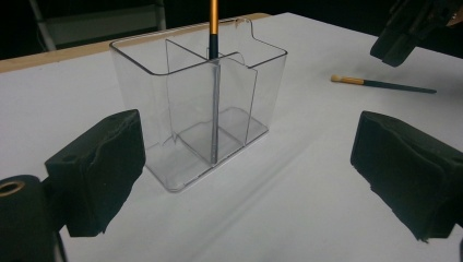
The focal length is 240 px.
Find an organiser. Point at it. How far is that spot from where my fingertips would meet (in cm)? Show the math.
Where the fingertips would meet: pixel (252, 135), depth ≈ 11.2 cm
Organiser: pixel (203, 99), depth ≈ 15.3 cm
Forward = object depth - fingertip depth = 15.3 - 11.2 = 4.1 cm
Right of the fingertips ≈ -2.8 cm
Down from the fingertips ≈ -2.2 cm
Straight-line distance = √(forward² + right² + down²) = √(4.1² + (-2.8)² + (-2.2)²) = 5.4 cm
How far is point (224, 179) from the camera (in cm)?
20.0
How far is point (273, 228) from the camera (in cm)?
16.8
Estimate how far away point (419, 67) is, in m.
0.433
